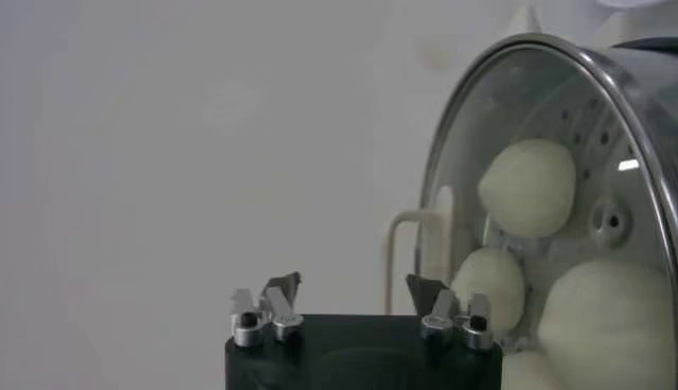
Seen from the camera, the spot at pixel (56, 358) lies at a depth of 53.1 cm.
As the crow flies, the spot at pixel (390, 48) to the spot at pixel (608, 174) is 43.1 cm.
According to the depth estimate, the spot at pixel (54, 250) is 53.4 cm from the camera.
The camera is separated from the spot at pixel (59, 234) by 53.4 cm.
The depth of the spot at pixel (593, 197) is 23.3 cm.
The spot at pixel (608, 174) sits 22.2 cm from the camera.
